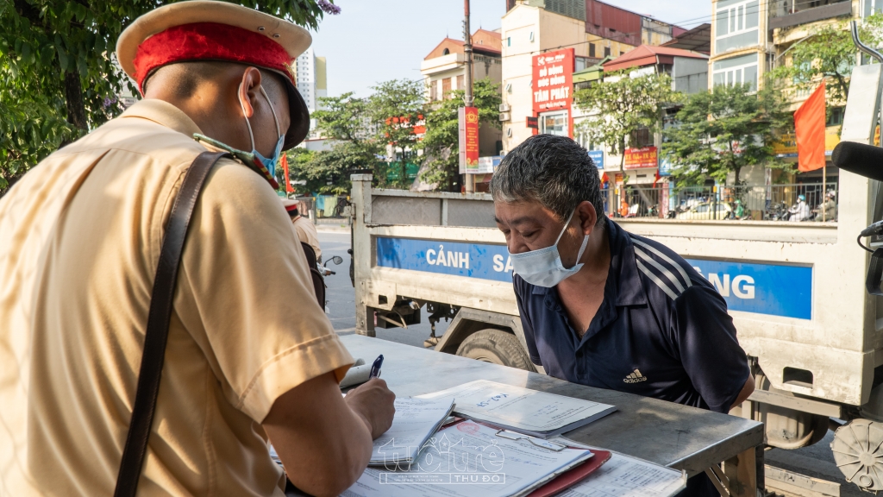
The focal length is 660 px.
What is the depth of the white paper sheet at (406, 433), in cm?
147.7
